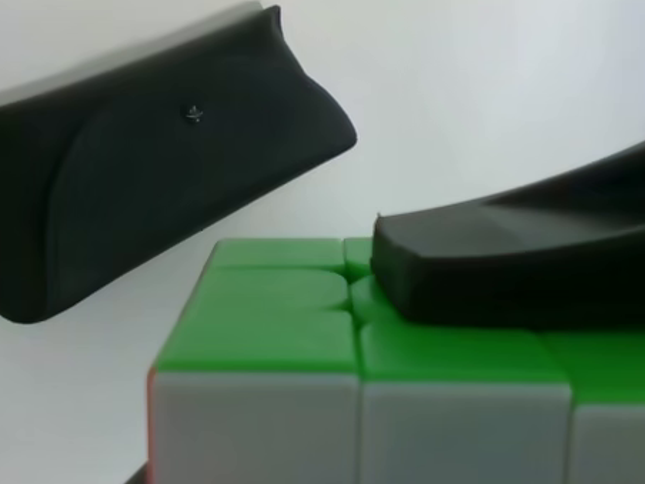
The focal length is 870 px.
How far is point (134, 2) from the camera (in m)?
0.337
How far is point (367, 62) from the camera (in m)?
0.452
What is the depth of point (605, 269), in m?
0.085
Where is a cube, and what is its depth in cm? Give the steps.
Pixel: (464, 406)
Opposite edges: (361, 444), (565, 444)
Span in the image = 565 - 361 = 204 px
Real span ~ 1.8 cm
Depth = focal length * real span / span in the image = 870 * 1.8 / 204 = 7.7 cm
